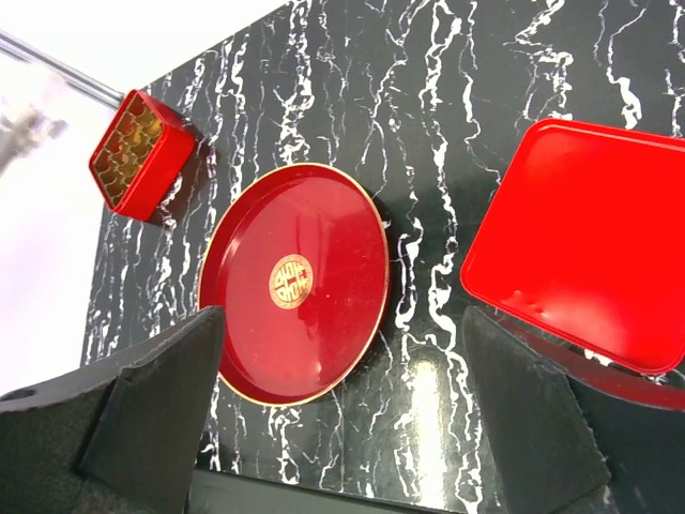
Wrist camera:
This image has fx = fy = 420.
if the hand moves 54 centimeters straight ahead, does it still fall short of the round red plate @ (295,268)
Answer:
No
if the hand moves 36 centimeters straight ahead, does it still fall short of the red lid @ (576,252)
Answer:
No
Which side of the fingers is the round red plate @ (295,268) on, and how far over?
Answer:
It comes to 6.2 centimeters to the left.
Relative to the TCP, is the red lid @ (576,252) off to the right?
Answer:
Yes
